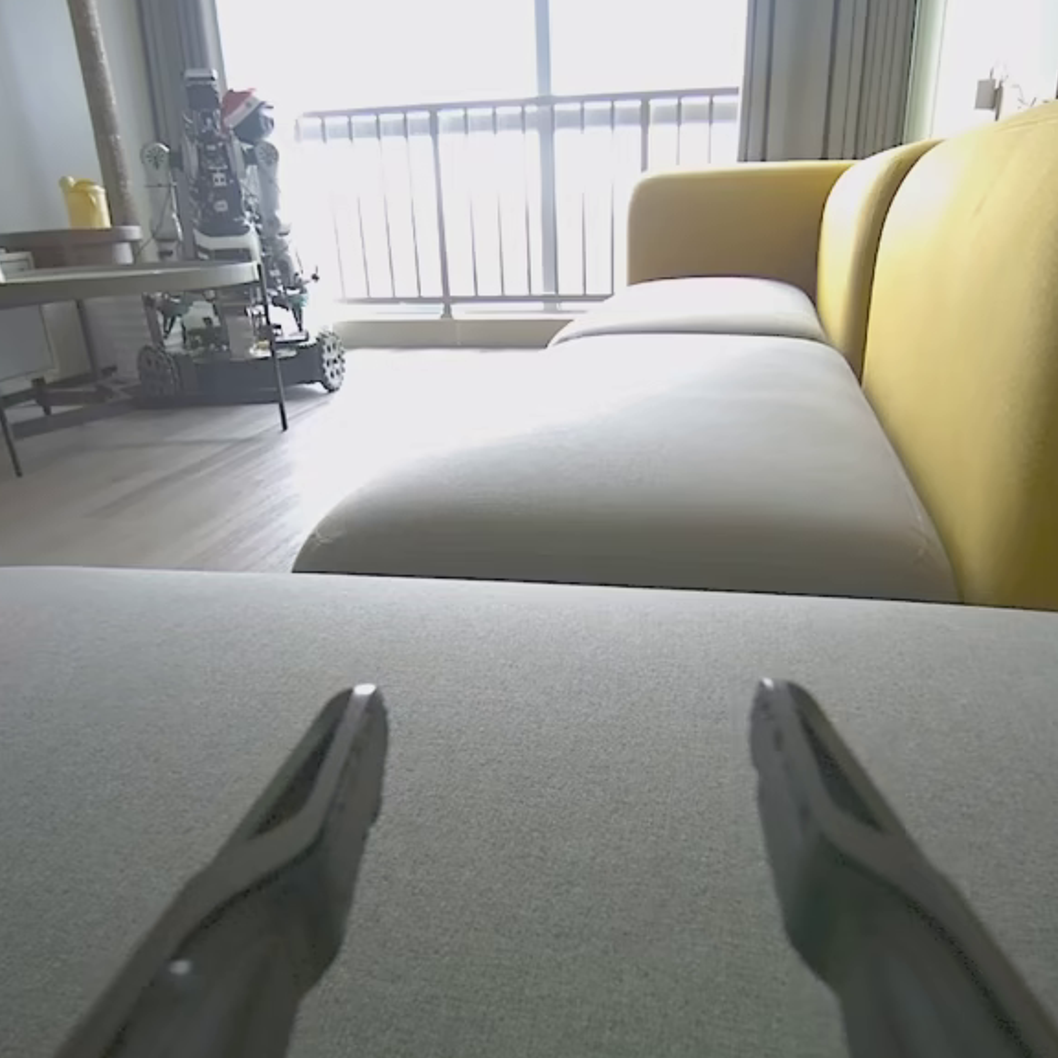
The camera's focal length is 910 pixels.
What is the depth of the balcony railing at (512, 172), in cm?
347.8
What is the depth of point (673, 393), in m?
1.106
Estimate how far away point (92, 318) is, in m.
2.847
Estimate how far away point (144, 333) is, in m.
3.009
